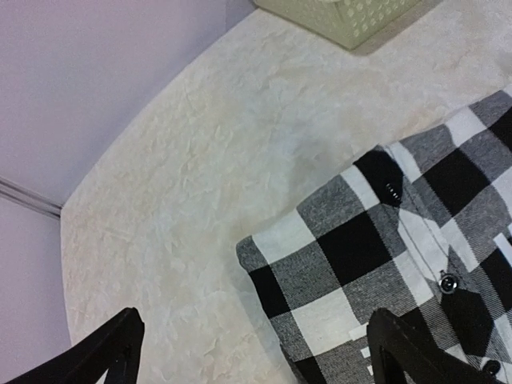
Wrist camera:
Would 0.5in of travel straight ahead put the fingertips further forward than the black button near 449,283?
no
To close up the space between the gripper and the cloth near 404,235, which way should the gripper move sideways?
right
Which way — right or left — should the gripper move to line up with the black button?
right
